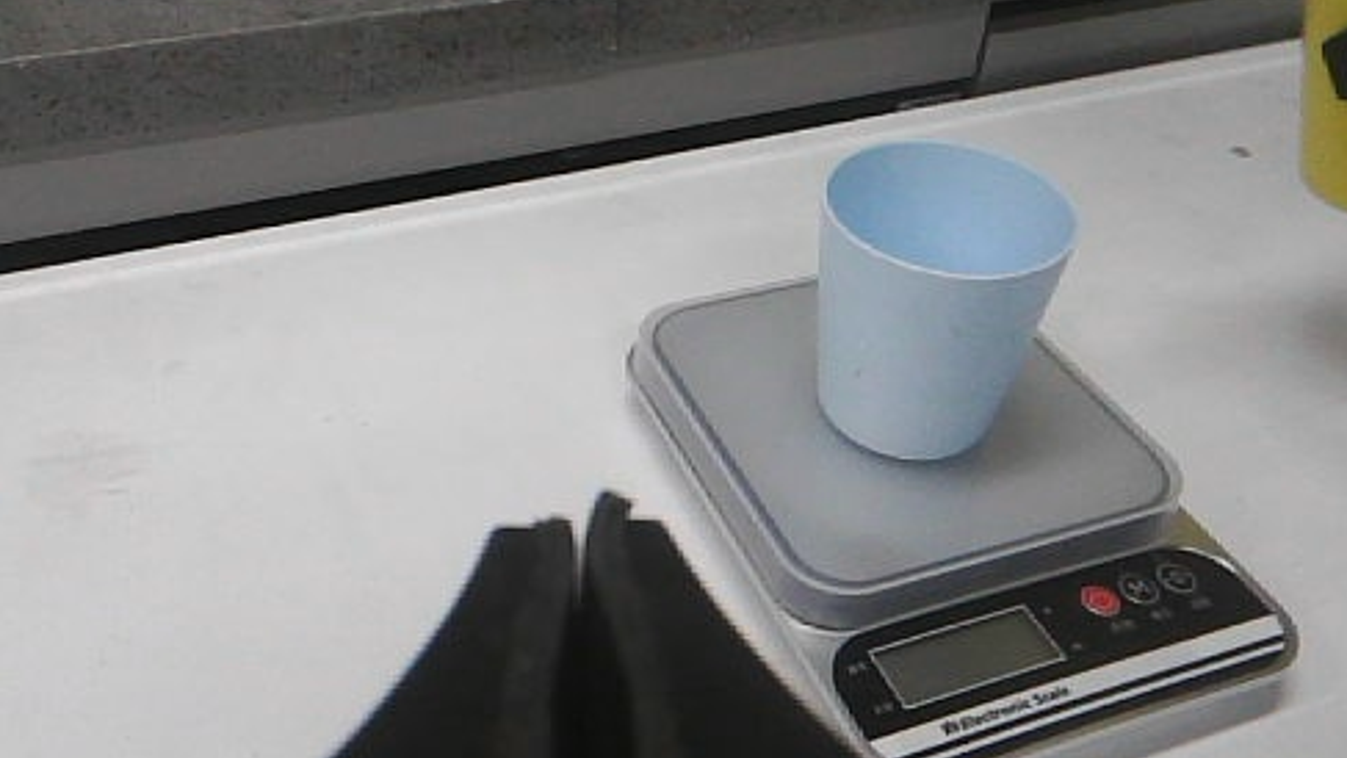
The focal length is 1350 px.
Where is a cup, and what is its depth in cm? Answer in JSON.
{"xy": [939, 300], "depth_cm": 38.8}
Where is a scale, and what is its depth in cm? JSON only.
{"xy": [963, 527], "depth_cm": 41.7}
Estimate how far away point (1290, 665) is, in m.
0.402
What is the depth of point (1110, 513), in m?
0.426
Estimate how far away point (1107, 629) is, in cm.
40.8
